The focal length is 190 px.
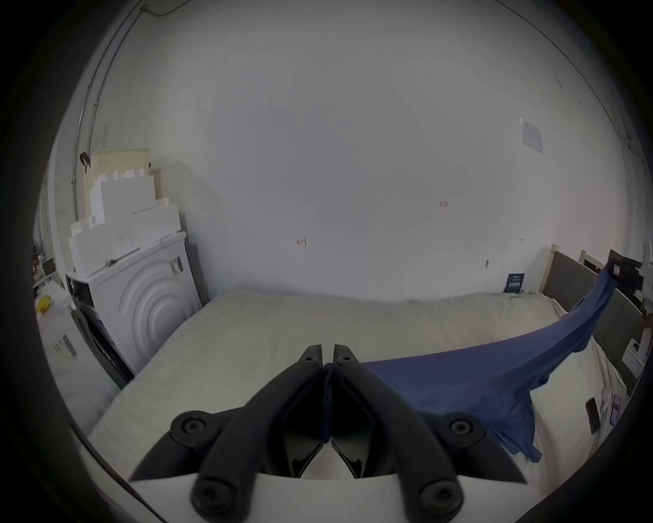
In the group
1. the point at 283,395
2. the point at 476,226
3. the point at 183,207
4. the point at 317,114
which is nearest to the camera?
the point at 283,395

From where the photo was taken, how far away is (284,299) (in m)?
0.882

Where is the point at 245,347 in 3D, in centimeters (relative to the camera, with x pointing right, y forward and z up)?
(-27.8, 57.8, -28.8)

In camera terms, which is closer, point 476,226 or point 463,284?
point 476,226

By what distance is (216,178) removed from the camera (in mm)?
794

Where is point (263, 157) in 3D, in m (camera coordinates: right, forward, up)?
(-0.280, 0.743, 0.462)

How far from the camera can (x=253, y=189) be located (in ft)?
2.631

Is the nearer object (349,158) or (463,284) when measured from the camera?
(349,158)

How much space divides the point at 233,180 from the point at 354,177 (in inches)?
22.07

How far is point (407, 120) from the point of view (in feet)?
2.050

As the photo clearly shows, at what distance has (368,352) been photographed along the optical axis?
575mm

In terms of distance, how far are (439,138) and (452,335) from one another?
2.685ft

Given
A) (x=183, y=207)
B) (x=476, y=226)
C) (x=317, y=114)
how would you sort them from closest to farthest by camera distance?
(x=317, y=114)
(x=476, y=226)
(x=183, y=207)

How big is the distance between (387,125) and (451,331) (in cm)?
86.9

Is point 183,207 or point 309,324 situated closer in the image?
point 309,324

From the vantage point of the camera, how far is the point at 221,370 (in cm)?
46.9

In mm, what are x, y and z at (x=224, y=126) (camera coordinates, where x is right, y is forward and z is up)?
(-491, 690, 649)

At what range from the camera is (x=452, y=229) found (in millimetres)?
779

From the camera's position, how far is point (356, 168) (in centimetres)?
73.3

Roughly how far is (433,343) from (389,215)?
21.42 inches

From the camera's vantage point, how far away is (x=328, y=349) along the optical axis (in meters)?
0.590

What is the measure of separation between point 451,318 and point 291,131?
1050 mm

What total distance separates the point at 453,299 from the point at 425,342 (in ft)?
1.341
